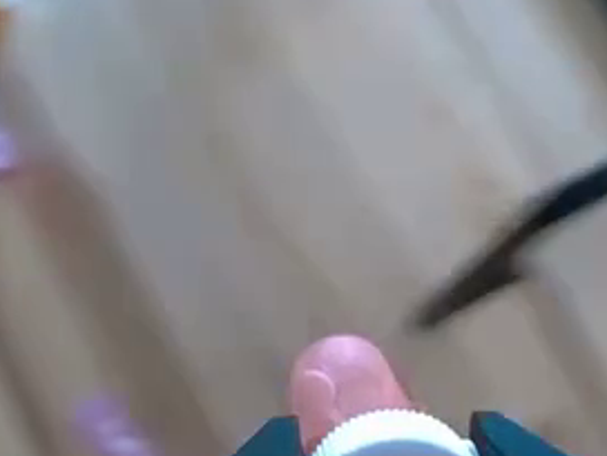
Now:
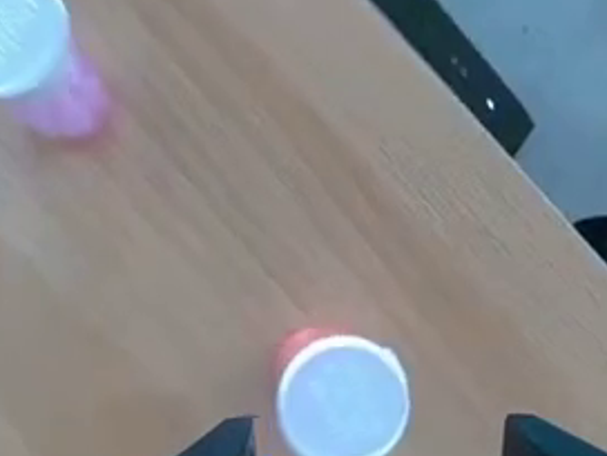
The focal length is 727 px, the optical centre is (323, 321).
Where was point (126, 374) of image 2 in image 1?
out of view
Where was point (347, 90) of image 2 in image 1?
out of view
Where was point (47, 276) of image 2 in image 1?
out of view
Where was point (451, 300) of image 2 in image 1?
out of view
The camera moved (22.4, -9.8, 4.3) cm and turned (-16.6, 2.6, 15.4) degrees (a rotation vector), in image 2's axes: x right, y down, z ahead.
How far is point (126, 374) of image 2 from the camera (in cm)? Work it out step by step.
Match in image 1: out of view, so can't triangulate
Depth ≈ 20.2 cm
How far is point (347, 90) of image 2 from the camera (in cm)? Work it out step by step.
Match in image 1: out of view, so can't triangulate
Depth ≈ 20.5 cm
